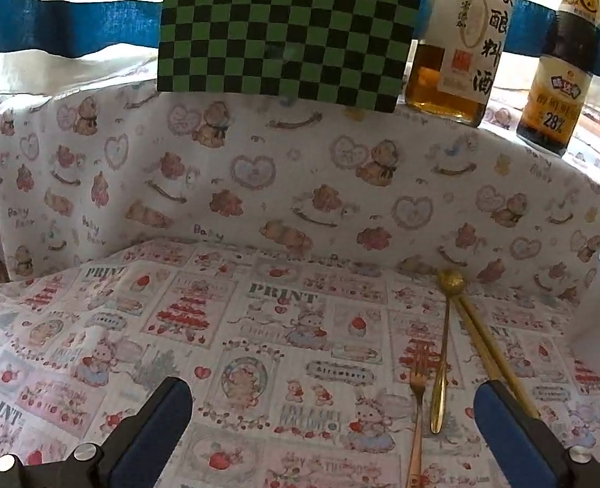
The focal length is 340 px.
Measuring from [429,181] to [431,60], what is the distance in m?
0.101

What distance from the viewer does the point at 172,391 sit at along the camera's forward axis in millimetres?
92

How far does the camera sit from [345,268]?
0.299 m

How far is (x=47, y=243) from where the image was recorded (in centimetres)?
32.2

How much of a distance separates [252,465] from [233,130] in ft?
0.732

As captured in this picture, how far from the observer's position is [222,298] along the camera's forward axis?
9.76 inches

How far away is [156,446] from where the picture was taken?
3.00 inches

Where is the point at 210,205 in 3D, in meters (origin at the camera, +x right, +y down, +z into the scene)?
(-0.077, -0.034, 0.280)

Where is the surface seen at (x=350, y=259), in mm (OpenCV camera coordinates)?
(46, 14, 302)

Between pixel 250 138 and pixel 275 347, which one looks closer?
pixel 275 347

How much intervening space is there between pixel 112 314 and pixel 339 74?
23.0 centimetres

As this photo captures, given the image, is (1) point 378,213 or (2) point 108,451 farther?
(1) point 378,213

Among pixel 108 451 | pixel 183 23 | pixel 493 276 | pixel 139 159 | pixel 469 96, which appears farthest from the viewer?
pixel 493 276

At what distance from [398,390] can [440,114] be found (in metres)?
0.211

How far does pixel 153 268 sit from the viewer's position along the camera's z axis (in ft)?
0.883

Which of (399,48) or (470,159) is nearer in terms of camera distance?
(399,48)

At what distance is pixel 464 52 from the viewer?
209mm

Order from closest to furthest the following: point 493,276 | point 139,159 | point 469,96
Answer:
point 469,96 → point 139,159 → point 493,276

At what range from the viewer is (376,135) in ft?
0.782

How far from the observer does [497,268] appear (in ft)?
0.964

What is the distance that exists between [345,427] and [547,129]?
319 mm

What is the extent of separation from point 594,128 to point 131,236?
0.612 m

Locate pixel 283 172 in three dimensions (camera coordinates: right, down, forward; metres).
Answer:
(-0.014, -0.056, 0.258)
